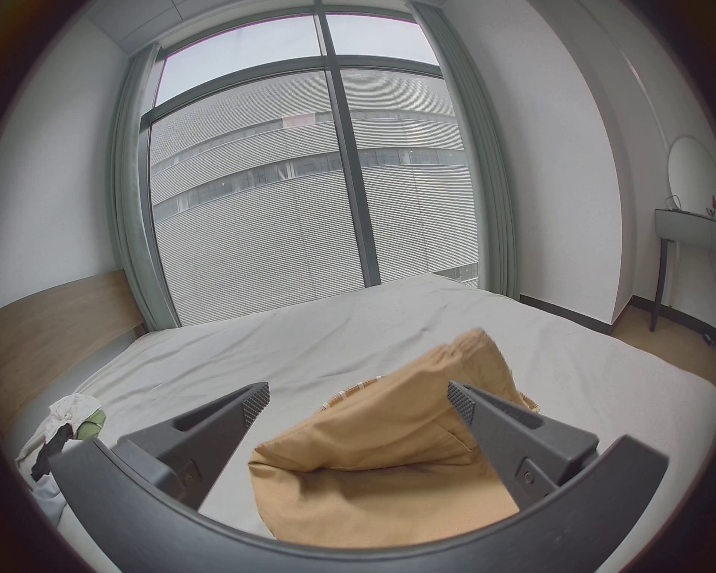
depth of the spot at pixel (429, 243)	46.3 in
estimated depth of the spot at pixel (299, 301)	46.9 in
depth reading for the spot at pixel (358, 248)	46.8 in
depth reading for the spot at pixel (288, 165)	40.4 in
